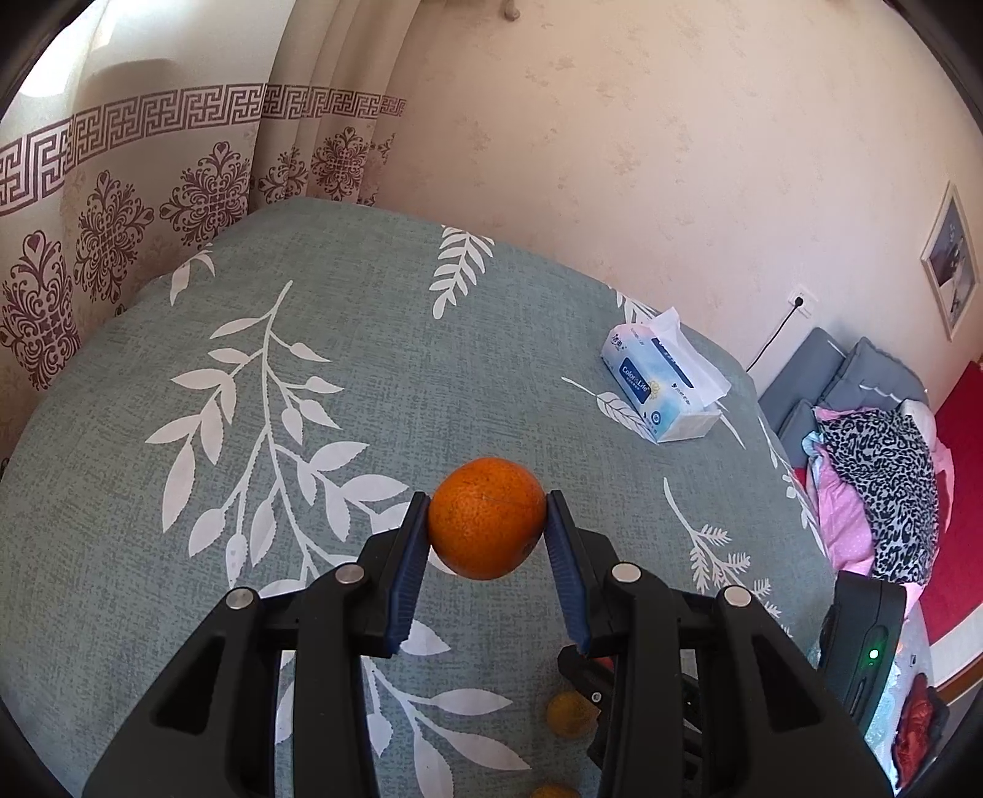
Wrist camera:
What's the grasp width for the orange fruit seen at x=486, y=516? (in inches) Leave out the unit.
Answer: 1.3
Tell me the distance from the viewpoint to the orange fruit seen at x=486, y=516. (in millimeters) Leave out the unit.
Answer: 102
